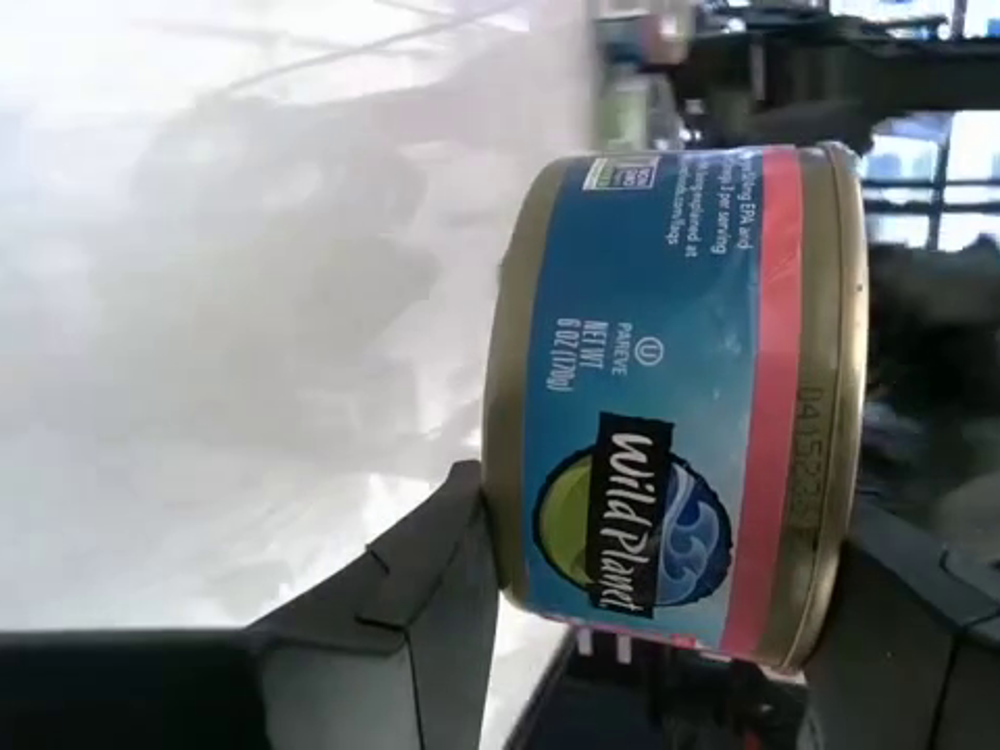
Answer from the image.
1. What's the minimum gripper opening that fits around the round gold-lidded tin?
(1) 15.9cm (2) 4.3cm (3) 2.2cm (4) 8.3cm
(2)
2. How much length does the round gold-lidded tin have?
(1) 6.5cm (2) 4.1cm (3) 2.6cm
(1)
3. Depth estimate for the round gold-lidded tin, please.
(1) 4.6cm (2) 1.7cm (3) 2.8cm (4) 7.8cm
(4)
